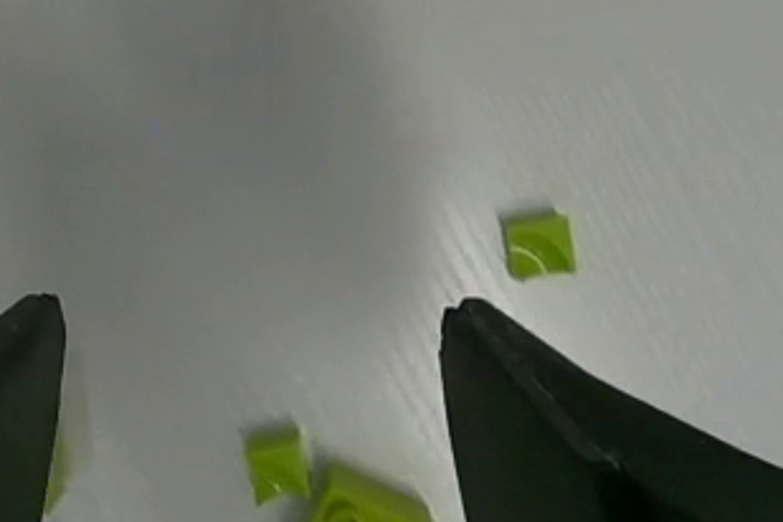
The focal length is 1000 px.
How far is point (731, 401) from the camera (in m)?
0.279
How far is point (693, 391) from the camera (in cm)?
28.0
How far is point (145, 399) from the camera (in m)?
0.287
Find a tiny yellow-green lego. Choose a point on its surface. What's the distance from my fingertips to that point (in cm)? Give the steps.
Where the fingertips would meet: pixel (250, 314), depth ≈ 14.9 cm
Tiny yellow-green lego: pixel (277, 454), depth ≈ 27.7 cm
Forward = object depth − fingertip depth = 27.7 − 14.9 = 12.8 cm
Right of the fingertips ≈ 0.5 cm
Down from the fingertips ≈ 5.8 cm
Total distance = √(forward² + right² + down²) = √(12.8² + 0.5² + 5.8²) = 14.1 cm
